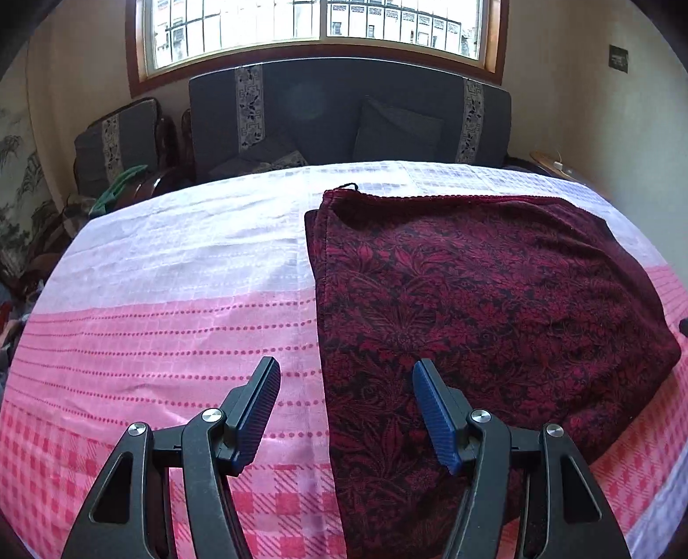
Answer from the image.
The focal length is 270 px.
the spot at pixel column 157, row 145 or the folded red garment near column 477, row 302 farther away	the spot at pixel column 157, row 145
the spot at pixel column 314, row 201 or the spot at pixel column 314, row 402 farther away	the spot at pixel column 314, row 201
the spot at pixel column 567, row 351 or the spot at pixel column 338, row 465 farther away	the spot at pixel column 567, row 351
the spot at pixel column 185, row 324 or the spot at pixel column 271, row 426 farther away	the spot at pixel column 185, row 324
range the spot at pixel column 271, row 426 to the spot at pixel column 157, row 145	133.5 cm
